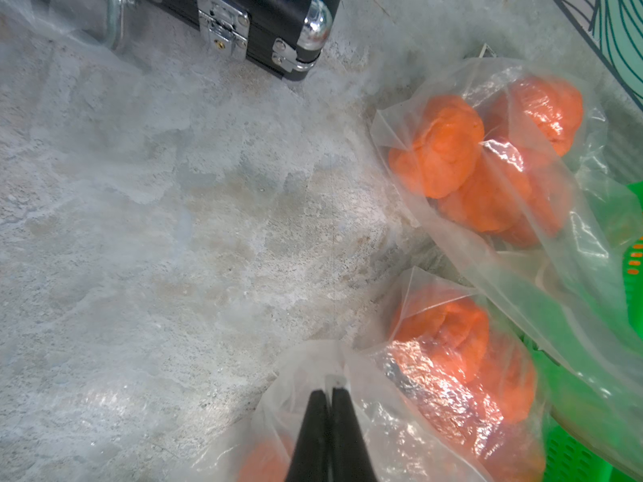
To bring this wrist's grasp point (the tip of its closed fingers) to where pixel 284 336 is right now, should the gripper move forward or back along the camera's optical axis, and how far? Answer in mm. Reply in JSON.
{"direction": "forward", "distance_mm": 114}

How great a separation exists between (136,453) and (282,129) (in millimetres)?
230

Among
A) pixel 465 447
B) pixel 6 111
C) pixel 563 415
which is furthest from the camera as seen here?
pixel 563 415

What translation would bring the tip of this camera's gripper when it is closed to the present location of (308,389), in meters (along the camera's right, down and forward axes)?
(-0.012, 0.052, 0.107)

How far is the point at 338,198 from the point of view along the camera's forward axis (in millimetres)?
218

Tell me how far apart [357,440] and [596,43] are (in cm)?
51.4

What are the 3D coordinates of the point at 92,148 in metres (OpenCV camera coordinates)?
(-0.136, -0.052, 0.164)

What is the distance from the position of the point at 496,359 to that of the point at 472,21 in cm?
28.5

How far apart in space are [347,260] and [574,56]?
0.364 meters

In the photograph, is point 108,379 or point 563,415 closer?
point 108,379

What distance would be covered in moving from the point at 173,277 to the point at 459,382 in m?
0.208

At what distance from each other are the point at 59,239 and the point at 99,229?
20 mm

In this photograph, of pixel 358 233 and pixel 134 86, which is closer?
pixel 134 86

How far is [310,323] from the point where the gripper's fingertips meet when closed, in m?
0.121

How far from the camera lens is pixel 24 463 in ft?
0.528

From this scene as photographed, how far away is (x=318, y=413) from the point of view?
79 millimetres

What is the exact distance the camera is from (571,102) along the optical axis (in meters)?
0.196

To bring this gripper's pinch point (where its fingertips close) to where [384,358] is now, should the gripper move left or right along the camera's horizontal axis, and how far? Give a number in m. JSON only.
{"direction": "right", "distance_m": 0.043}

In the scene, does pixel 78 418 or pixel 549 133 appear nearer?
pixel 78 418

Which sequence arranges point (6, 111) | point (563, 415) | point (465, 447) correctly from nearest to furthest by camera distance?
point (6, 111) → point (465, 447) → point (563, 415)

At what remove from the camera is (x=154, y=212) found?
0.176 metres

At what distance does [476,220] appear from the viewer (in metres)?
0.205

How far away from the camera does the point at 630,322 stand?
20.9 centimetres

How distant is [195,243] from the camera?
185 mm

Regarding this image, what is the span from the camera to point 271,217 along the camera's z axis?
0.201 m

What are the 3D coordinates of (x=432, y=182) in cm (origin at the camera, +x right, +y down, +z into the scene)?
(7.8, -3.8, 18.9)

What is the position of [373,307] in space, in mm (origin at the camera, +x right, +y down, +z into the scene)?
(45, 54, 234)
